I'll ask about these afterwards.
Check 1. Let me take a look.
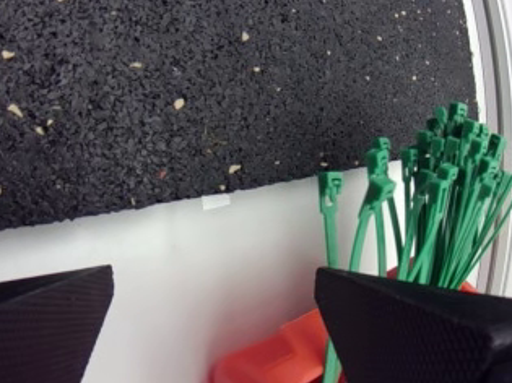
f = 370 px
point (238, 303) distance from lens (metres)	0.188
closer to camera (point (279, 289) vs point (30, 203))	point (30, 203)
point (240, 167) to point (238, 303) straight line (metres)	0.073
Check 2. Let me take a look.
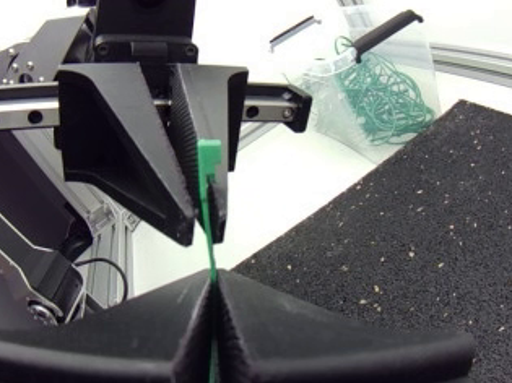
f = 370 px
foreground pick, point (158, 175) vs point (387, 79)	point (158, 175)
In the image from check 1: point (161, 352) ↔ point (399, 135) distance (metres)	0.201
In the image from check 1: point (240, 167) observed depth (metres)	0.165
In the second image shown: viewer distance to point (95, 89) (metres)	0.114
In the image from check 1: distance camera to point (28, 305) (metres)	0.059
